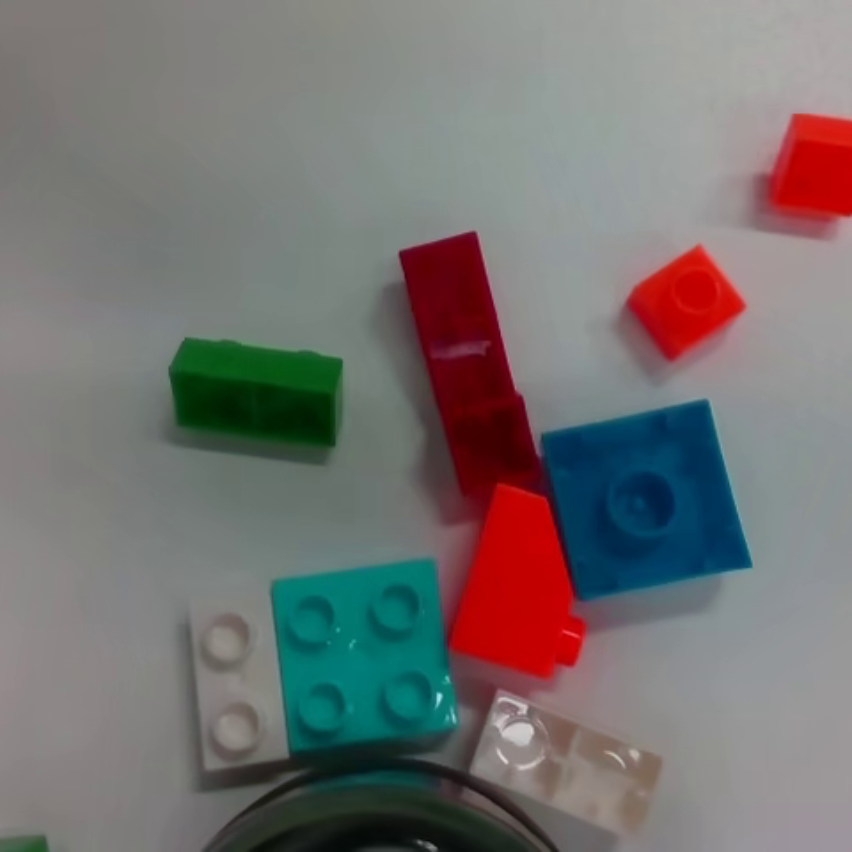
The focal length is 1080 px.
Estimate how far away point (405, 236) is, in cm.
21.8
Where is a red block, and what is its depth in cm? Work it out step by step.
Pixel: (515, 622)
Opposite edges: (508, 665), (552, 519)
Size in pixels = √((552 - 508)² + (665 - 519)²) = 152 px
Actual size ≈ 2.7 cm
Depth = focal length · actual size / size in pixels = 1080 · 2.7 / 152 = 19.2 cm
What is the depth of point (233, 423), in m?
0.206
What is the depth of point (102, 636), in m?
0.209
